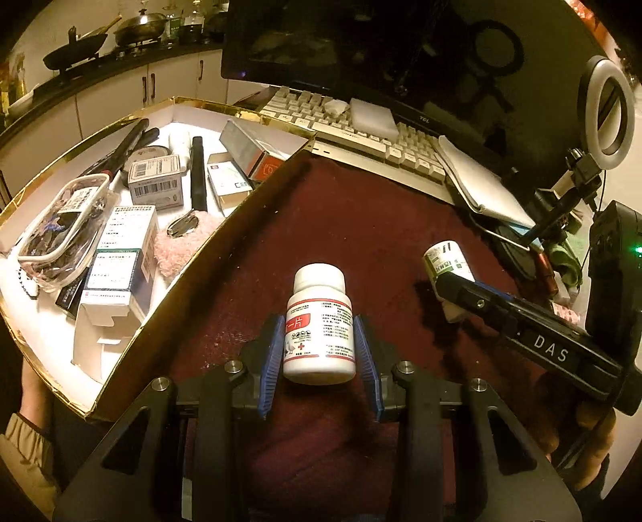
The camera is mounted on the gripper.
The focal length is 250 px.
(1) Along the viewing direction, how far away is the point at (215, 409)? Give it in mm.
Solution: ~57 mm
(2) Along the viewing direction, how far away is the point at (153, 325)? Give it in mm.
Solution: ~93 mm
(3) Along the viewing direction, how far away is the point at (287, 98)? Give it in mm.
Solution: ~316 mm
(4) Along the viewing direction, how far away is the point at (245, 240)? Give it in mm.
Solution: ~183 mm
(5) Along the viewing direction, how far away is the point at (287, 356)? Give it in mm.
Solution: ~104 mm
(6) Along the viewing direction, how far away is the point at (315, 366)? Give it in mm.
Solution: ~97 mm
